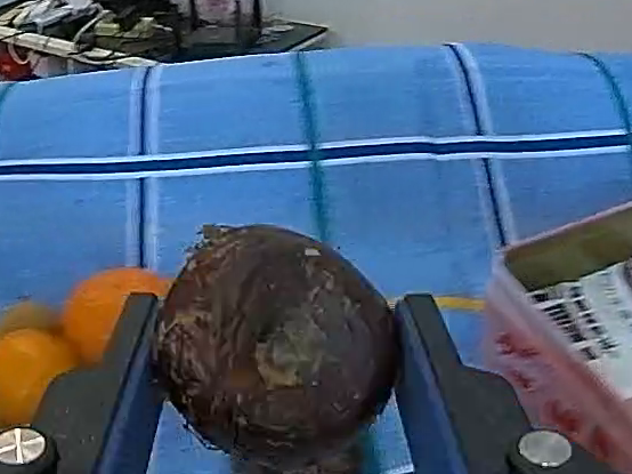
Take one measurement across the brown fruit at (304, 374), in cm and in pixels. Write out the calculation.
True size ~ 3.7 cm
Opposite edges: (156, 324), (386, 403)
Size in the image = sqrt((386 - 156)**2 + (403 - 324)**2) = 243 px
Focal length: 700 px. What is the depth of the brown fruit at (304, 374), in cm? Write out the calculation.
Distance = focal length * true size / size in the image = 700 * 3.7 / 243 = 10.7 cm
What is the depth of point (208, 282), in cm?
10.4
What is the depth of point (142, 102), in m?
0.333
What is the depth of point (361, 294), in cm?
10.9
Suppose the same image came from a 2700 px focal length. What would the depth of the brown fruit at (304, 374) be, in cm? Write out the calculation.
Distance = focal length * true size / size in the image = 2700 * 3.7 / 243 = 41.1 cm
